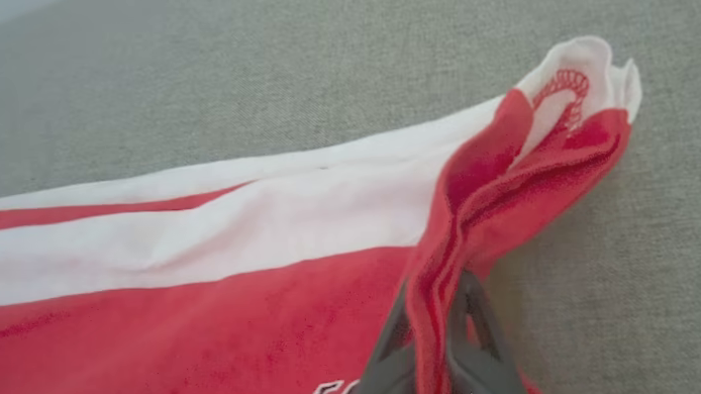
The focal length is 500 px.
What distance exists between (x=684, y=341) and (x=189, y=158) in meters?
0.201

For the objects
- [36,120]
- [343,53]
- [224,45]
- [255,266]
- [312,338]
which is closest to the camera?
[312,338]

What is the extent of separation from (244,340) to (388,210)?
0.210 ft

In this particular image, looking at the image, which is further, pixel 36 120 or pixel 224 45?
pixel 36 120

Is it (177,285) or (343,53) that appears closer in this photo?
(177,285)

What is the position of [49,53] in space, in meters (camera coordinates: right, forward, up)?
(-0.186, 0.367, 0.088)

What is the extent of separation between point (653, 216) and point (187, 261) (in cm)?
16.1

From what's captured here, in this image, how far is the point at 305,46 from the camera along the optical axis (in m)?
0.240

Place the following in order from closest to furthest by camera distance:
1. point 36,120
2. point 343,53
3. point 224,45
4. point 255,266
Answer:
1. point 255,266
2. point 343,53
3. point 224,45
4. point 36,120

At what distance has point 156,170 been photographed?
0.778ft

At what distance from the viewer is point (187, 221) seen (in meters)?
0.203

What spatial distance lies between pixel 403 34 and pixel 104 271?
5.97 inches

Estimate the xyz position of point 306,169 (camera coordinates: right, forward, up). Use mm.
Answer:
(-15, 192, 10)

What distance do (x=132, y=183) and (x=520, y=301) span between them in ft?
0.572

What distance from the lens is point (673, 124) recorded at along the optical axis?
14.0 cm

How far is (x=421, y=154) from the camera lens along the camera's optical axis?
0.559 ft

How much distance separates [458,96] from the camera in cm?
18.3

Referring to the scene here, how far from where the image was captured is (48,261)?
0.732 ft

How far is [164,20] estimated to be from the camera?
32.1 centimetres

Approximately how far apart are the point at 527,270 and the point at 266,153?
118mm

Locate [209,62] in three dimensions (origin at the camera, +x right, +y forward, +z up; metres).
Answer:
(-0.065, 0.268, 0.064)

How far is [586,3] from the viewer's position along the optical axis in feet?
0.598
